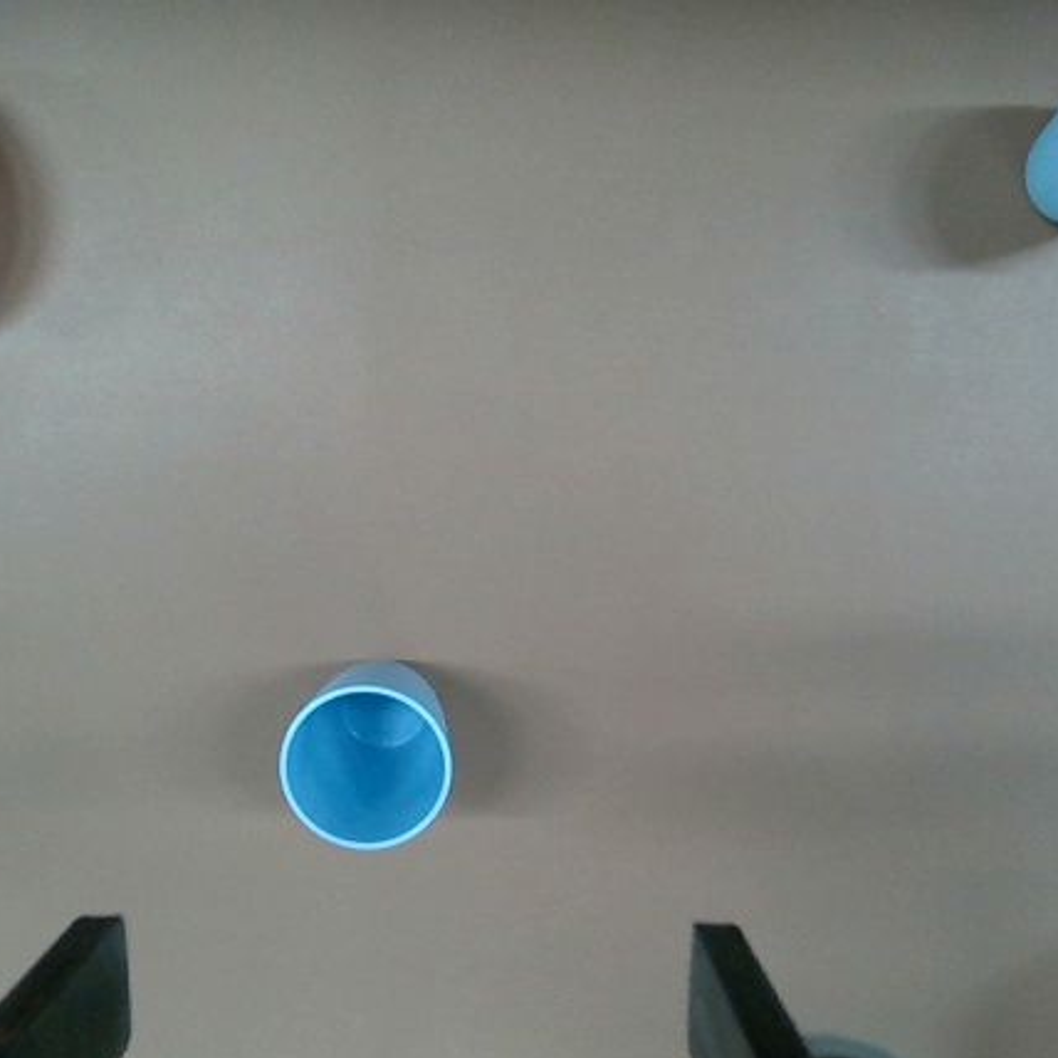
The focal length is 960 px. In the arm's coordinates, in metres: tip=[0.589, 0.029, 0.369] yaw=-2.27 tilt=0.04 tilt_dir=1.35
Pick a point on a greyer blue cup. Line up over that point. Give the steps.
Greyer blue cup: at (367, 755)
Spot straight below the gripper: (480, 613)
Gap right in the picture ~ -0.063 m
Gap up in the picture ~ -0.078 m
Picture right, in the arm's axes = (cos(yaw), sin(yaw)) = (cos(-2.27), sin(-2.27)) = (-0.644, -0.765)
Picture up, in the arm's axes = (-sin(yaw), cos(yaw)) = (0.765, -0.644)
Move = gap right * picture right + gap up * picture up = -0.063 * (-0.644, -0.765) + (-0.078) * (0.765, -0.644) = (-0.019, 0.098) m
Target = tip + move = (0.589, 0.029) + (-0.019, 0.098) = (0.570, 0.127) m
Distance to move = sqrt((-0.019)**2 + 0.098**2) = 0.100 m
Already lined up (within 0.02 m)? 0.100 >= 0.02, so no
